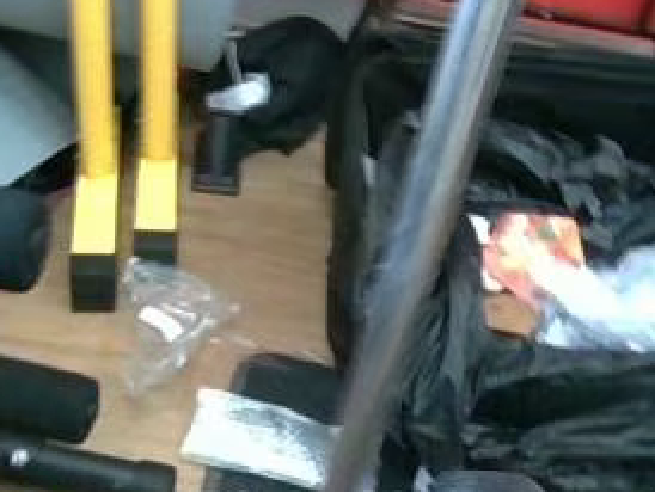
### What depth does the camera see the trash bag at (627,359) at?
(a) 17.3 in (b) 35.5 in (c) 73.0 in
(b)

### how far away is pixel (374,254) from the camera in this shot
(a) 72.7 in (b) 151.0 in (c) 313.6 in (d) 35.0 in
(d)

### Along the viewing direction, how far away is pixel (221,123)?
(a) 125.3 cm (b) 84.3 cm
(a)

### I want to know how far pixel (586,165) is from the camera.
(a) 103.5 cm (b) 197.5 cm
(a)

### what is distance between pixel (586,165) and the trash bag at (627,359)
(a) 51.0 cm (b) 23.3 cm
(b)

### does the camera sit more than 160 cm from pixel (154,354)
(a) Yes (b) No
(b)

